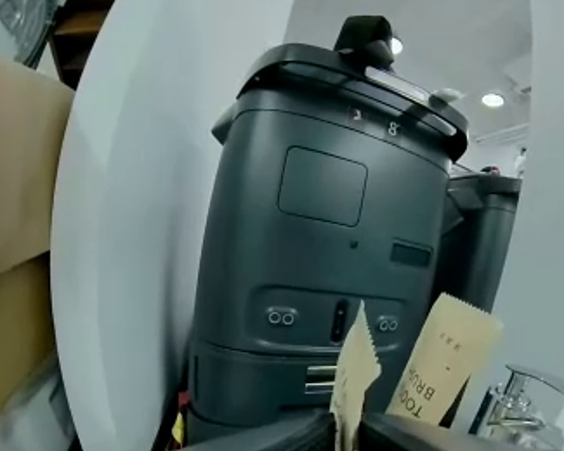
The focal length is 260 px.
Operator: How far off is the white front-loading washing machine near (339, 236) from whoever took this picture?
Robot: I can't answer that: there isn't a white front-loading washing machine in the photo.
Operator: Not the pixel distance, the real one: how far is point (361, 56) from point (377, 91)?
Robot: The actual distance between point (361, 56) and point (377, 91) is close to 9.2 centimetres.
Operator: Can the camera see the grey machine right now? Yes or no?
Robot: Yes
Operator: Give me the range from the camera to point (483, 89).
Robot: The camera's distance to point (483, 89) comes out to 512.1 centimetres.
